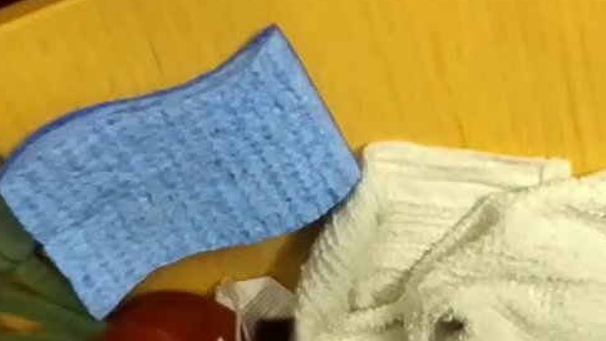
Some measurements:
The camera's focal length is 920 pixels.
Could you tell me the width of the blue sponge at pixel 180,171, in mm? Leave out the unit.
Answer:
57
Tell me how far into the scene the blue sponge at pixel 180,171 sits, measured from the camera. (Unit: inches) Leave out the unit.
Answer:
12
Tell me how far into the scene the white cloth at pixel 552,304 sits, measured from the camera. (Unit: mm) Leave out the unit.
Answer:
349
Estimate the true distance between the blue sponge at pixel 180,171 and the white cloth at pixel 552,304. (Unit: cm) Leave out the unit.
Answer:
15
